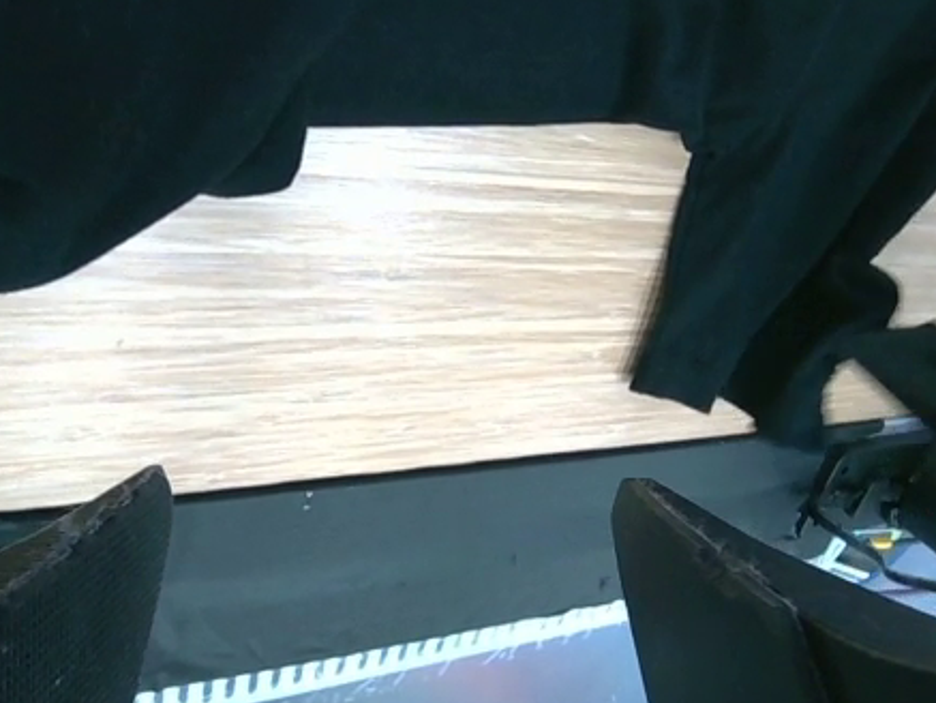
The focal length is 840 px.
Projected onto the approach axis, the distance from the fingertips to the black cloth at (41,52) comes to 6 cm.
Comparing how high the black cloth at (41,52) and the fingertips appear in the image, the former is higher.
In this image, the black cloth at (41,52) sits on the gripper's left.
